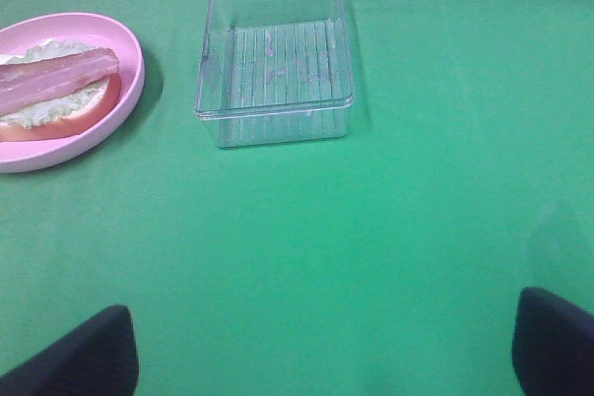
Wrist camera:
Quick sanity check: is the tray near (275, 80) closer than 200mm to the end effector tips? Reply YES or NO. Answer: NO
